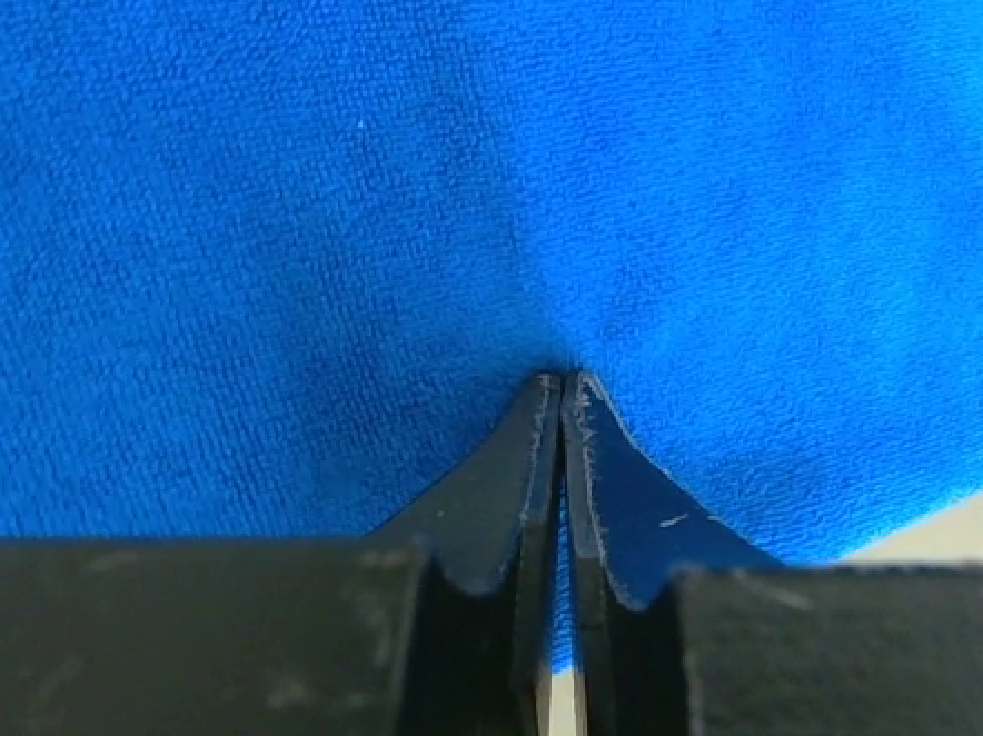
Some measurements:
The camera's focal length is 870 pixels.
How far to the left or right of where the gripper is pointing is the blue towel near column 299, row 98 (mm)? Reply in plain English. Approximately 37 mm left.
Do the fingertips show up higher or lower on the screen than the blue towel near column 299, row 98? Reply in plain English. In the picture, the fingertips appear lower than the blue towel near column 299, row 98.
